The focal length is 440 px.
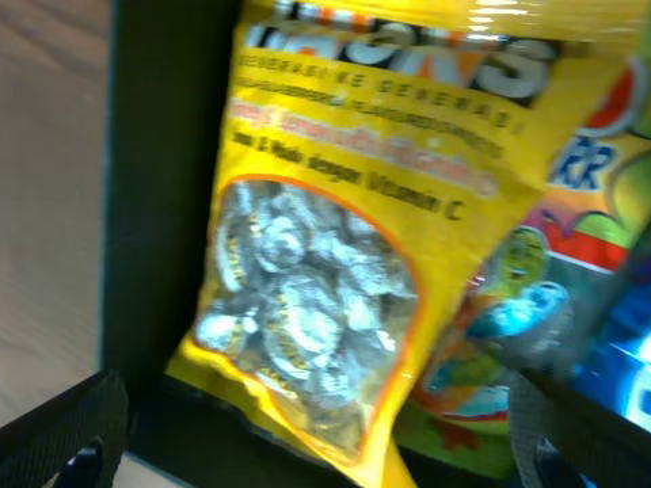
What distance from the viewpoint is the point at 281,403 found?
0.474ft

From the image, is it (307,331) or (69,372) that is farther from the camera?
(69,372)

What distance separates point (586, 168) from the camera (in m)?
0.12

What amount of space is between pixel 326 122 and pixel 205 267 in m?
0.07

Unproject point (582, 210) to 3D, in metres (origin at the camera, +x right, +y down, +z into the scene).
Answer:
(0.074, -0.010, 0.129)

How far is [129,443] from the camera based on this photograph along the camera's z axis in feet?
0.47

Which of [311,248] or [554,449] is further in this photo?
[311,248]

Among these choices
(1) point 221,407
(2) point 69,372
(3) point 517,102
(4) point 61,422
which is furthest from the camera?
(2) point 69,372

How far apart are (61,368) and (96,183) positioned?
0.440 feet

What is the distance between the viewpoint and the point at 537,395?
0.277 feet

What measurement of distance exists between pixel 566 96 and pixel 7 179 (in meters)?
0.27

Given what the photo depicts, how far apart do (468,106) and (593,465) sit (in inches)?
3.40

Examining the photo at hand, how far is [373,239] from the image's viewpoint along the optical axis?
12.5 cm

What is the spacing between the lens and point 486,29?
124mm

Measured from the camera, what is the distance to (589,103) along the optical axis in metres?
0.12

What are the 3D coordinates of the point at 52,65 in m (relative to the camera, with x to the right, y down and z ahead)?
(-0.133, -0.087, 0.208)

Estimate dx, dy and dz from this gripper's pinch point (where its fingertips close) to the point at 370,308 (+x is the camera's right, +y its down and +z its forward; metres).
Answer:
(0.016, -0.016, 0.033)

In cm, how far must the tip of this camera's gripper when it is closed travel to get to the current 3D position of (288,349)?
4.7

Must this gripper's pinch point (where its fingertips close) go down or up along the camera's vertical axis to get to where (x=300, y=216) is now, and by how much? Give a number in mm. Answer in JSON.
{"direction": "up", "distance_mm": 43}

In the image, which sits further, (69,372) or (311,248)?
(69,372)

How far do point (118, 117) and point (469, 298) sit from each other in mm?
114

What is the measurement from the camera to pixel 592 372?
13.5 cm

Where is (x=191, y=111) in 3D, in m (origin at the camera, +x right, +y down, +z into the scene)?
(-0.042, -0.042, 0.137)

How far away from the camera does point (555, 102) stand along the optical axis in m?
0.12

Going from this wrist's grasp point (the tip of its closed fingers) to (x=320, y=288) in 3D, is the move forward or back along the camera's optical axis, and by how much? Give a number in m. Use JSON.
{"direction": "forward", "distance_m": 0.039}

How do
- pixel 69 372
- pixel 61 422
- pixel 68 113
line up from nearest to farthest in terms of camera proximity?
pixel 61 422 → pixel 68 113 → pixel 69 372

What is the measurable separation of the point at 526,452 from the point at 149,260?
4.52 inches
